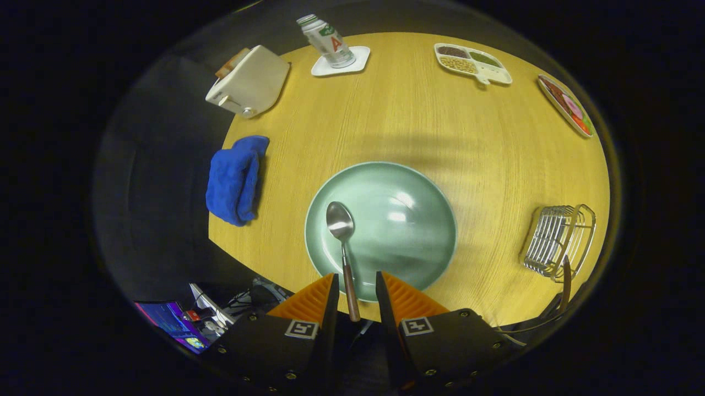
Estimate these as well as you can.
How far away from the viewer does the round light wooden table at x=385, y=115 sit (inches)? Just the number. 10.0
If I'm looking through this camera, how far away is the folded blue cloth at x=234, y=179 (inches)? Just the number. 10.0
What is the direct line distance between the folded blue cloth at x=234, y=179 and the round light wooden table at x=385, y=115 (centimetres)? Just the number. 28.6
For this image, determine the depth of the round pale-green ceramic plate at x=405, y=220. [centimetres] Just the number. 22.7
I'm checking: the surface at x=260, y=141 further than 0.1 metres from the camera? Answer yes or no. yes
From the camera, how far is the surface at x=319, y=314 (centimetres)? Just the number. 8.1
